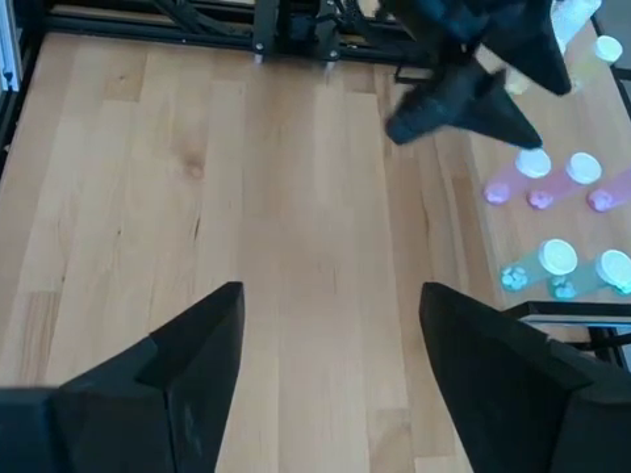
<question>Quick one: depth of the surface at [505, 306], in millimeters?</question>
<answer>Roughly 372 millimeters.</answer>
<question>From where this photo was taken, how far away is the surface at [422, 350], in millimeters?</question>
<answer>Roughly 496 millimeters.</answer>
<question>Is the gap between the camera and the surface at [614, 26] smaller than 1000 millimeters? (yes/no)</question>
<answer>No.</answer>
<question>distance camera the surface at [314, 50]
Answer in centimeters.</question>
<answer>Roughly 61.6 centimeters.</answer>
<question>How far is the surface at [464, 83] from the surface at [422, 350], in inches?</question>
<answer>Roughly 13.0 inches.</answer>
